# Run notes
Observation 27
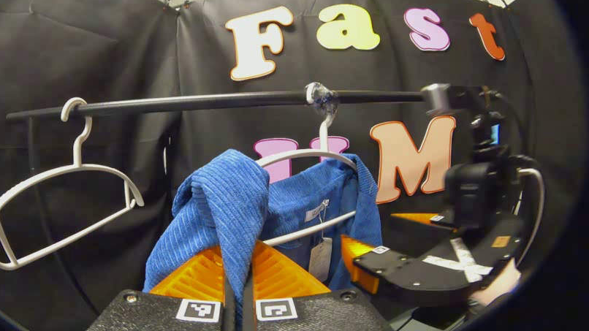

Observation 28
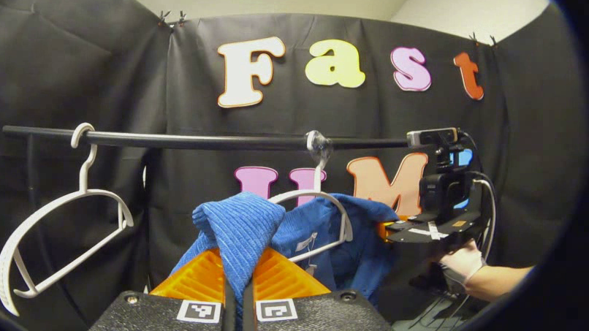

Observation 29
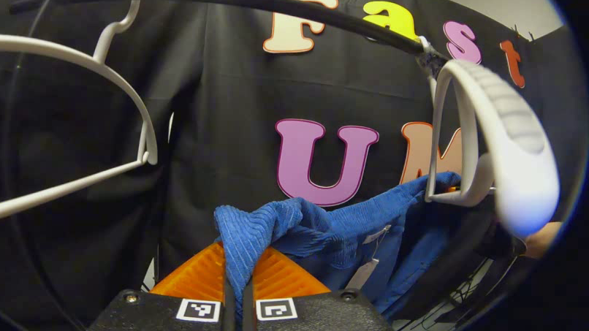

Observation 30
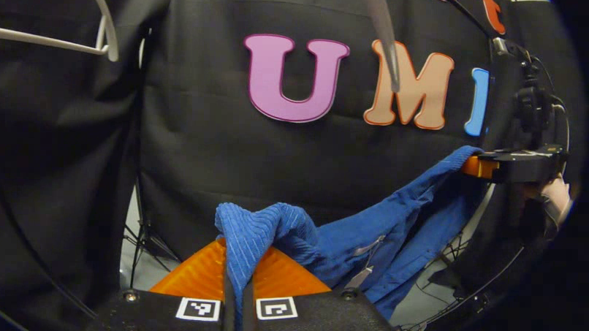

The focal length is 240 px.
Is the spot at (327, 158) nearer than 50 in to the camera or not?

Yes

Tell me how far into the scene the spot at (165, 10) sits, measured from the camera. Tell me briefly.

Roughly 18.9 in.

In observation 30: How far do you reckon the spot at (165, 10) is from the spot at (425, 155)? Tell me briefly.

Estimated: 39.5 in.

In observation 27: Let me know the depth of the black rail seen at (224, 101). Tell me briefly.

Somewhere near 8.4 in.

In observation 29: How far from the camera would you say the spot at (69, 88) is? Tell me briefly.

I'd say 10.2 in.

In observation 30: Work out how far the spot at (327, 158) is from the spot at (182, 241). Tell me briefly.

Estimated: 29.0 in.

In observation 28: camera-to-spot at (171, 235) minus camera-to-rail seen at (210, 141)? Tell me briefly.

My estimate is 18.8 in.

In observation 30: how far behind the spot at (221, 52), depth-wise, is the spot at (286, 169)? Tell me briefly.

Approximately 6.8 in.

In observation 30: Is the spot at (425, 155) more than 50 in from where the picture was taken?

No

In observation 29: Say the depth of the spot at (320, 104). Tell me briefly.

Around 24.8 in.

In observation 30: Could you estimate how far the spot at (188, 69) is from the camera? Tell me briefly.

I'd estimate 22.5 in.

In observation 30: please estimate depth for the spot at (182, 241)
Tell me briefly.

I'd say 35.8 in.

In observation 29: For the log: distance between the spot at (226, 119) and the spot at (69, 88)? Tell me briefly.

Close to 17.5 in.

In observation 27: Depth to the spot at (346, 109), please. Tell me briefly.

The camera is 25.9 in from the spot at (346, 109).

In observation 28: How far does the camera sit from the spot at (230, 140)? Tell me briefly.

It's roughly 9.7 in from the lens.

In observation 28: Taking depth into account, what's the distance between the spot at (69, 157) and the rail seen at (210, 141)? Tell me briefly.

Roughly 18.2 in in a straight line.

